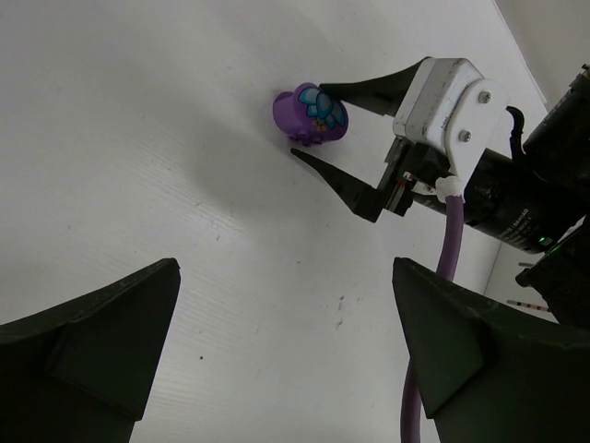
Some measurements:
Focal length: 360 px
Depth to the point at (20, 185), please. 21.5 cm
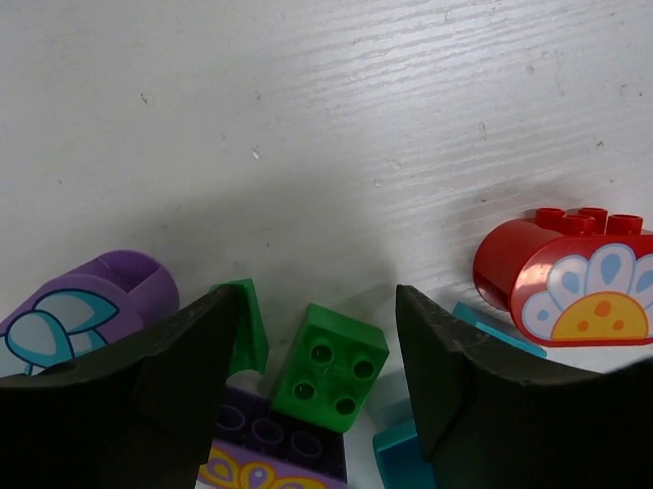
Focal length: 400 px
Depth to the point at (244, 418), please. 14.6 cm
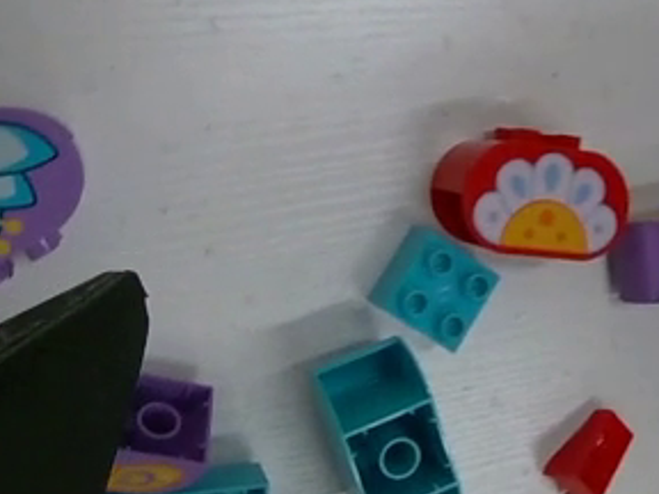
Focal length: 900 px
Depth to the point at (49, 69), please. 28.3 cm
